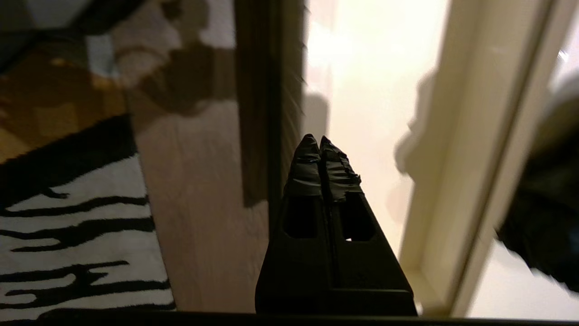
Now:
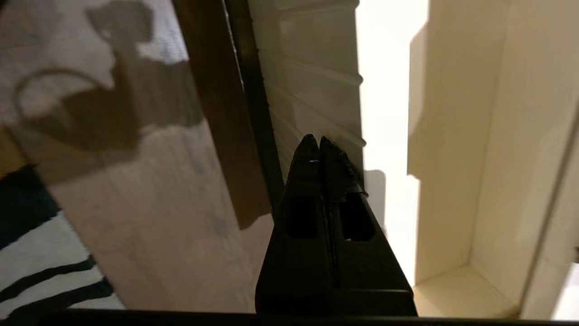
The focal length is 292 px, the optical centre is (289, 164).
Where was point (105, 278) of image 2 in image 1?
[151, 216]
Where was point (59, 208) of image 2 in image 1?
[137, 151]
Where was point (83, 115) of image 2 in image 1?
[174, 85]
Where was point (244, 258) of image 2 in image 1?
[261, 232]
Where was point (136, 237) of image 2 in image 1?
[183, 189]
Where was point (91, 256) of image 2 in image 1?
[147, 196]
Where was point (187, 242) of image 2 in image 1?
[220, 204]
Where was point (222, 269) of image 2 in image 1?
[242, 236]
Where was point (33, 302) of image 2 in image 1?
[98, 219]
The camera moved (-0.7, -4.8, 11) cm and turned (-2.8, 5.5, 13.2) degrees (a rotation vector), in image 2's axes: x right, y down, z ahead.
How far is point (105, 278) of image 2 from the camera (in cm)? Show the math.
Match in image 1: (151, 216)
Lens distortion: small
Without the rotation = (151, 216) rotated by (2.8, -5.5, -13.2) degrees = (132, 238)
Disparity in y = 238 - 278 = -40 px
Pixels from centre = 238 - 164 = 74 px
Depth = (focal length · move down - pixels from centre · move ahead) / disparity = (292 · (-4.8) - 74 · 11) / (-40) = (-1401.6 - 814) / (-40) = -2215.6 / (-40) = 55.4 cm
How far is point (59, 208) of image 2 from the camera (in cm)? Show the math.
Match in image 1: (137, 151)
Lens distortion: small
Without the rotation = (137, 151) rotated by (2.8, -5.5, -13.2) degrees = (99, 176)
Disparity in x = 99 - 59 = 40 px
Pixels from centre = 99 - 289 = -190 px
Depth = (focal length · move right - pixels from centre · move ahead) / disparity = (292 · (-0.7) - (-190) · 11) / 40 = (-204.4 - (-2090)) / 40 = 1885.6 / 40 = 47.1 cm
